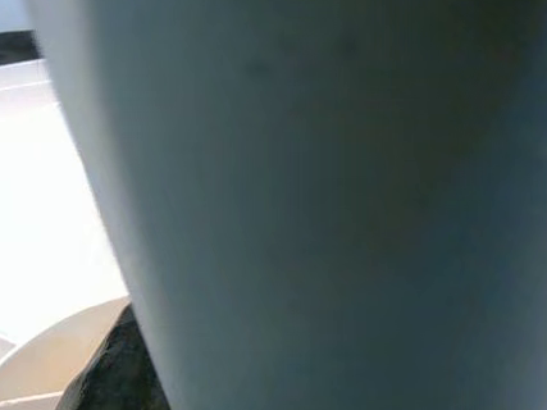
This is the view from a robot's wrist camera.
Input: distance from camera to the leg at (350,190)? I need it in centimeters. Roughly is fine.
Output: 4 centimeters.
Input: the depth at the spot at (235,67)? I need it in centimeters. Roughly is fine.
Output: Maybe 4 centimeters.
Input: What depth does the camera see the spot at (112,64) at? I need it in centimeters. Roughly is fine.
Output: It's about 5 centimeters away.
